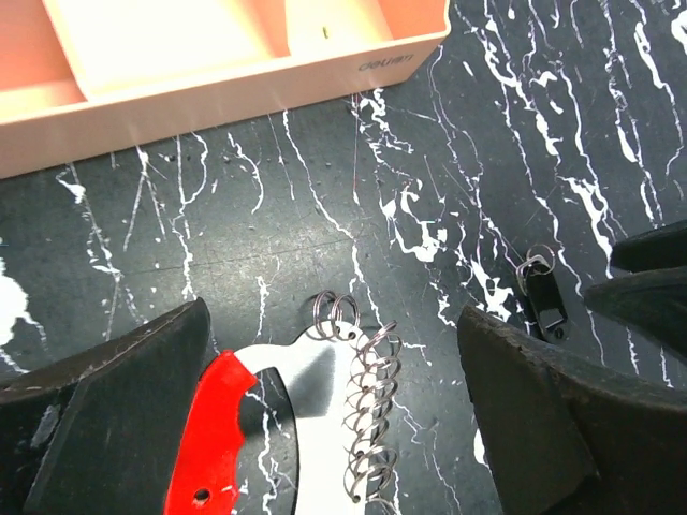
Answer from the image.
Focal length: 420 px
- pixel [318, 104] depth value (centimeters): 22
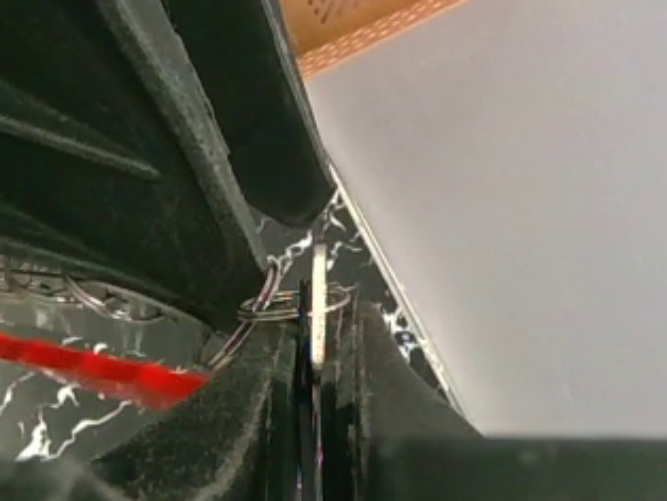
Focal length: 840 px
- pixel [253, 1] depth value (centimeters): 17
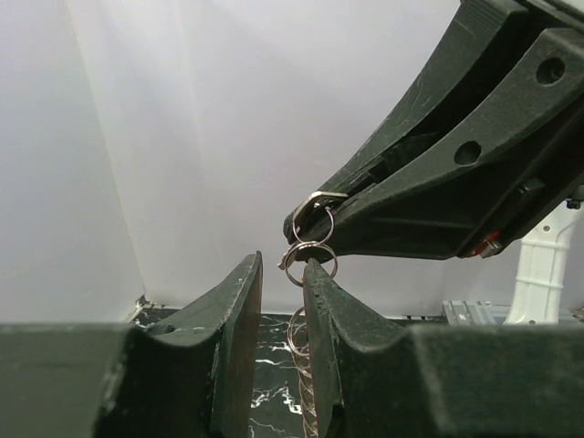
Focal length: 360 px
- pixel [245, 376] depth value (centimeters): 10
